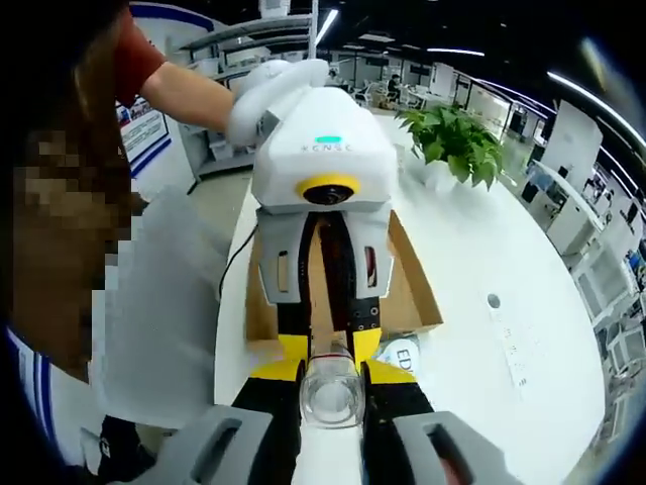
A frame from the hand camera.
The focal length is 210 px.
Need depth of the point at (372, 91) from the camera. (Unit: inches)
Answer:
150.1 in
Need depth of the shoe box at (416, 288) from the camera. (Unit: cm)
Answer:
38.6 cm
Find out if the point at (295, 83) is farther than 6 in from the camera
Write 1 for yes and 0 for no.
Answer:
0
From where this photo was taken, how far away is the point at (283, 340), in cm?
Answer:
13.7 cm
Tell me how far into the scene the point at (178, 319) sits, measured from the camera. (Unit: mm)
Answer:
302 mm
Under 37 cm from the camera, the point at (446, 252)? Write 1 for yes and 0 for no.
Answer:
0
